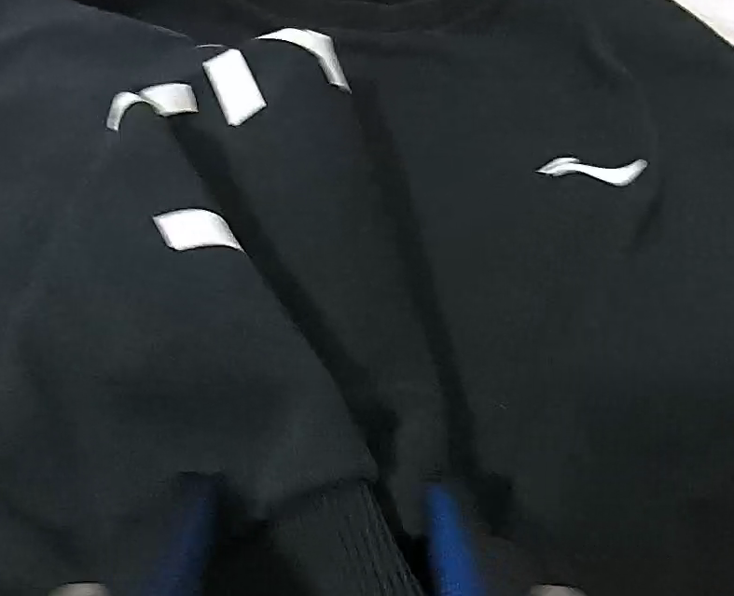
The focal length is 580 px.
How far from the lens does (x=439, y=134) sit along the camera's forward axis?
0.214 metres

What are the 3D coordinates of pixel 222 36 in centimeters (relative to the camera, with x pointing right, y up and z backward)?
(-6.6, 12.5, -24.6)

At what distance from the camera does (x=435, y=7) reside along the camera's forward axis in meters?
0.258

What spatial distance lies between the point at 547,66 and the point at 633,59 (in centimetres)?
4.8

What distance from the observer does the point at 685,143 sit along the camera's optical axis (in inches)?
8.68

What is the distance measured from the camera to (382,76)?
0.234 m

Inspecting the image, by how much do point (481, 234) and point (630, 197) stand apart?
0.066 m

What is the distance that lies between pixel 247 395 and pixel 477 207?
10.9 cm

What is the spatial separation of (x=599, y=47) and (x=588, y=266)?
0.446 feet

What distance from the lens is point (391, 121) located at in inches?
8.53

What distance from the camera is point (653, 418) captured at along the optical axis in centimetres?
14.5

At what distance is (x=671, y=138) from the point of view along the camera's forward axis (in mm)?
222

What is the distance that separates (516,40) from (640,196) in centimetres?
10.5

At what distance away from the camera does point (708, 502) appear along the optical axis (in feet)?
0.430

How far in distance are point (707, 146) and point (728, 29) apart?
0.427ft

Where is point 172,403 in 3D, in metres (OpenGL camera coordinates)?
(-0.043, -0.023, -0.121)

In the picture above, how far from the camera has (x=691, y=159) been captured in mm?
215

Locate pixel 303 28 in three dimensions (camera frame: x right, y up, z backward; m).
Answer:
(-0.028, 0.128, -0.250)
